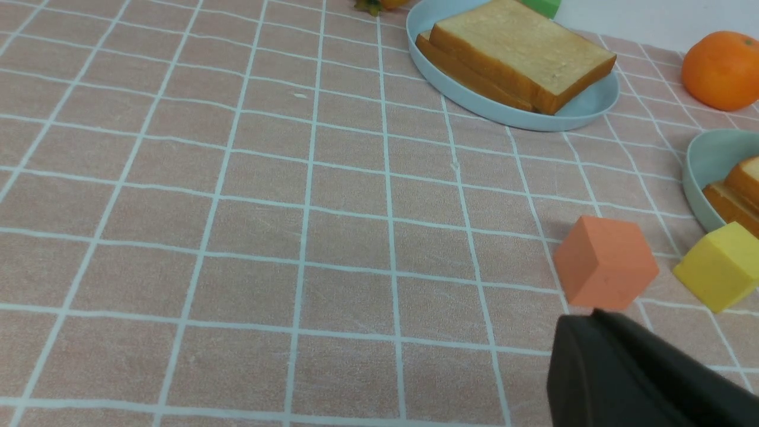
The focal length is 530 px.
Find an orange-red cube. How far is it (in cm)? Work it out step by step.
Position in the image: (605, 261)
Edge pixels: (554, 258), (658, 268)
Size in the image = √((658 - 554)² + (268 - 258)²) = 104 px
Actual size ≈ 5.9 cm
Distance from the camera = focal length × actual size / size in the image = 530 × 5.9 / 104 = 30.1 cm
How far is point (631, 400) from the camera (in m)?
0.086
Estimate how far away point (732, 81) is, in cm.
50.0
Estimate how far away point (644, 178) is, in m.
0.425
